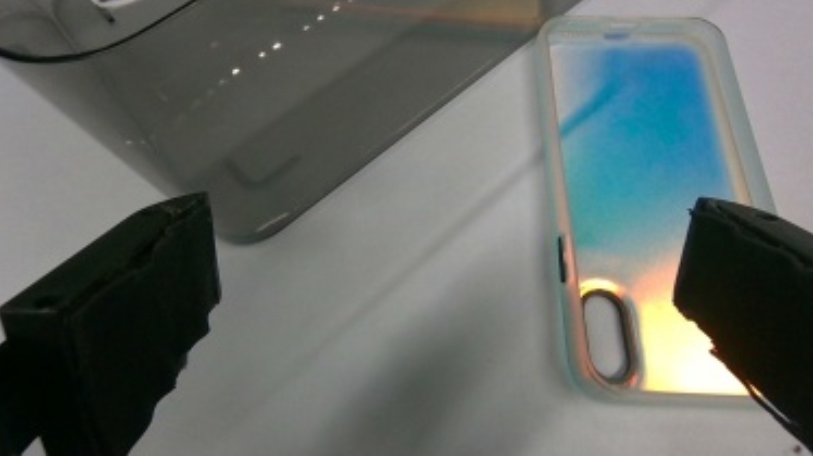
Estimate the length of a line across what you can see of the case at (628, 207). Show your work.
True size ≈ 7.9 cm
Opposite edges: (553, 215), (767, 195)
Size in the image = sqrt((767 - 553)^2 + (215 - 195)^2) = 215 px
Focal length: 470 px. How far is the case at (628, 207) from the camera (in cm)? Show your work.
Distance = focal length * true size / size in the image = 470 * 7.9 / 215 = 17.3 cm
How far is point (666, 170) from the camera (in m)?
0.17
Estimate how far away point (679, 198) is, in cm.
16.9
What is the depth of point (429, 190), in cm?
17.2
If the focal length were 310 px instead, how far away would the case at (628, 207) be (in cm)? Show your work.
Distance = focal length * true size / size in the image = 310 * 7.9 / 215 = 11.4 cm
